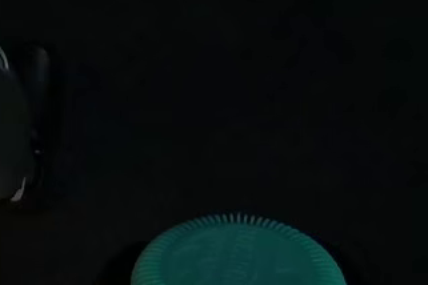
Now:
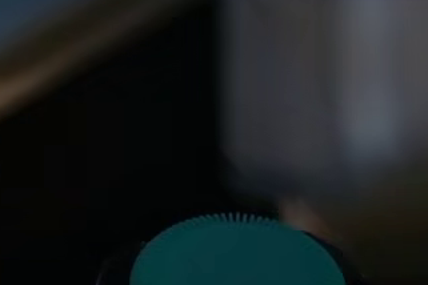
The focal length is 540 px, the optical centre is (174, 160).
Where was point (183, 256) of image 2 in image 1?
on the gripper
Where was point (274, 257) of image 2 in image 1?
on the gripper
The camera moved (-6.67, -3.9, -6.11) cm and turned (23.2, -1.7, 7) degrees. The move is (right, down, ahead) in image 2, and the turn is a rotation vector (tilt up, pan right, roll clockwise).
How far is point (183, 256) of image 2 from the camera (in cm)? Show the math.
Match in image 1: it moves with the camera, so can't triangulate
Estimated depth ~ 7.1 cm
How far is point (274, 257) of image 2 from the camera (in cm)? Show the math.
Match in image 1: it moves with the camera, so can't triangulate
Estimated depth ~ 7.1 cm
